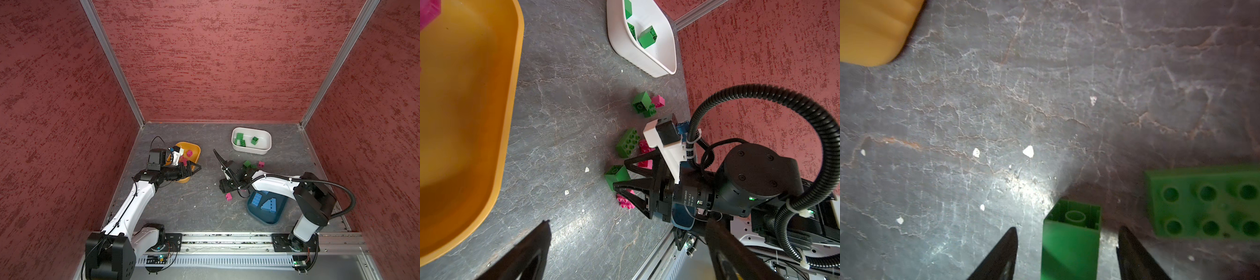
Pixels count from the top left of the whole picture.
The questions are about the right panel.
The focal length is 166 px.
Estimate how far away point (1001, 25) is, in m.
0.127
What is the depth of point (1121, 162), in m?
0.111
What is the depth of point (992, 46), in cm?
13.0
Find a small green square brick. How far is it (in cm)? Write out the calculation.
Location: (1070, 255)
Edge pixels: (1042, 245), (1098, 250)
Size in the image = √((1098 − 1042)² + (250 − 245)²) = 56 px
Real size ≈ 3.2 cm
Distance = focal length × real size / size in the image = 166 × 3.2 / 56 = 9.5 cm
